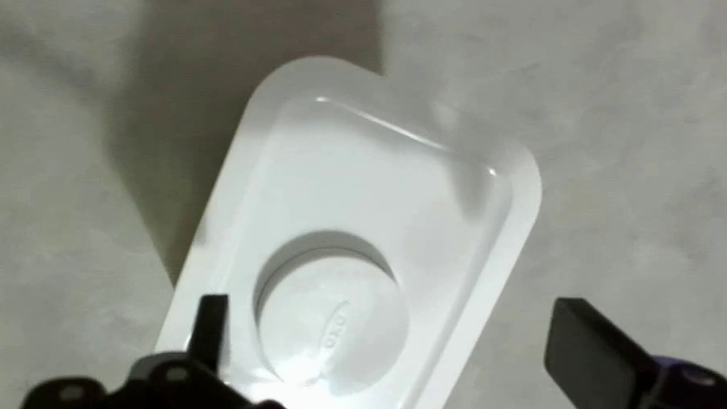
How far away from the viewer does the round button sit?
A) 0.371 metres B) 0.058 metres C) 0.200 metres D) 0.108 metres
C)
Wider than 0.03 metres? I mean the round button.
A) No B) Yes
B)
